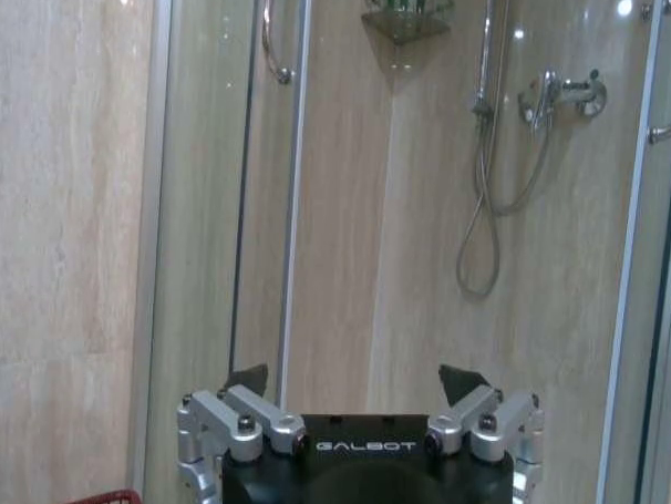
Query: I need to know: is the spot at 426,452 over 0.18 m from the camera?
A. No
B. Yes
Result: A
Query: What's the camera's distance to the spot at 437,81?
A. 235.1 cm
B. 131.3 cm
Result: B
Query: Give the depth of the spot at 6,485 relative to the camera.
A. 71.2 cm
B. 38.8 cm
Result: A
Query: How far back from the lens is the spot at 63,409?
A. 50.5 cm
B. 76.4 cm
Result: B
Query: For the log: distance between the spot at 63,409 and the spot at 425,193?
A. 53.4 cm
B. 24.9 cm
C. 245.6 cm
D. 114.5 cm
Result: D
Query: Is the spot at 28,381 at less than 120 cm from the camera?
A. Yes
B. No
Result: A
